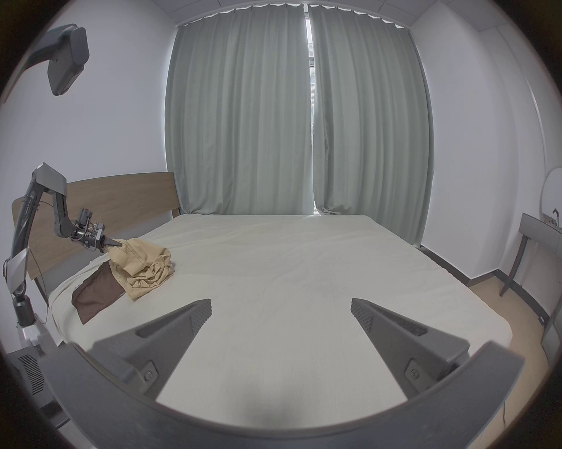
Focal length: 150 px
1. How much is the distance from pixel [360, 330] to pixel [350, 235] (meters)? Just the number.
0.69
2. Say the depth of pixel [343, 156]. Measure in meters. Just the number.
1.24
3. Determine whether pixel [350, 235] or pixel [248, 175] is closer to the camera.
pixel [350, 235]
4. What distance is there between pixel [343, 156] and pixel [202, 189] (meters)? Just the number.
1.41
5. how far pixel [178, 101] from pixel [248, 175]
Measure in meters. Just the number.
1.14
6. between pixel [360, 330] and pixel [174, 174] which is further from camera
pixel [174, 174]
